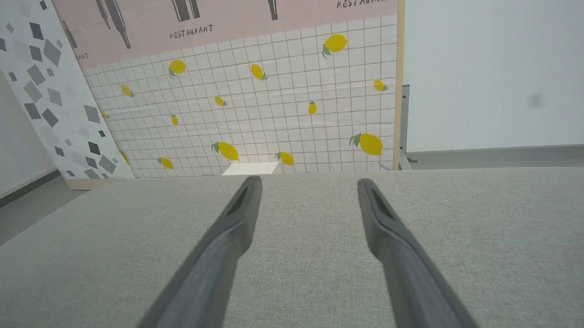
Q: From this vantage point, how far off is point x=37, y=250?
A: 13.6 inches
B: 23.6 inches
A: A
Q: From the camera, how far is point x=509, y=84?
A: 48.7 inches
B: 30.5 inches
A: B
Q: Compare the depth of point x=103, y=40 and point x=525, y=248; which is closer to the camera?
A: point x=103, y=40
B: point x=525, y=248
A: B
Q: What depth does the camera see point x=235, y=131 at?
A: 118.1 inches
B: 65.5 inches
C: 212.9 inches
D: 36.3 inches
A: D
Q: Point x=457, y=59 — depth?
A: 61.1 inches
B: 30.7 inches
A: B
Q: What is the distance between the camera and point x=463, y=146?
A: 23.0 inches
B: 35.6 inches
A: B
